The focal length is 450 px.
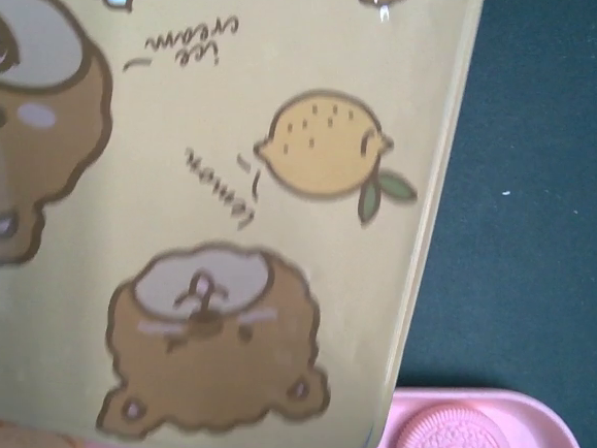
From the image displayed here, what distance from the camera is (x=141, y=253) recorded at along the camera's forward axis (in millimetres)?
112

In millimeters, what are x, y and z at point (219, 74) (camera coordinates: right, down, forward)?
(-20, -38, 113)

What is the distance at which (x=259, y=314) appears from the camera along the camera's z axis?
4.46 inches

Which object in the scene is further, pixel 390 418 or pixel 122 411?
pixel 390 418

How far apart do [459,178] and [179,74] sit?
0.401 ft

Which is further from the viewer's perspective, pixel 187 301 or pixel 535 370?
pixel 535 370

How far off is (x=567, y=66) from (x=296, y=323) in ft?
0.545

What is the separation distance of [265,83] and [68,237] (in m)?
0.063

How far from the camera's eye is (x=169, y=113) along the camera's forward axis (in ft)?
0.367

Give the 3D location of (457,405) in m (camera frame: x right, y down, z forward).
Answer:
(0.062, 0.071, 0.176)

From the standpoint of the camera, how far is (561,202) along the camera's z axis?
191 mm

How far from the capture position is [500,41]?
0.192 m

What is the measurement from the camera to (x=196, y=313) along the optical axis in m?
0.113

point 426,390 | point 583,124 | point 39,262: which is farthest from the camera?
point 583,124

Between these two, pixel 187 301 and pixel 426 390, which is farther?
pixel 426 390

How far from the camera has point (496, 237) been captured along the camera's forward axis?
0.613 feet

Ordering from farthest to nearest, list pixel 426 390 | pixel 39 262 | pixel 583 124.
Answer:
pixel 583 124
pixel 426 390
pixel 39 262

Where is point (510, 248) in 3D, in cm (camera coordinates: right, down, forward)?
(8.6, 1.0, 18.7)

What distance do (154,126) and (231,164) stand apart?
2.2cm

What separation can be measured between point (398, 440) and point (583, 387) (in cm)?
8.0

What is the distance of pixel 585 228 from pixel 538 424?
0.081 metres

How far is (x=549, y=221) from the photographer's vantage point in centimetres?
19.0

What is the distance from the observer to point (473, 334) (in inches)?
7.21
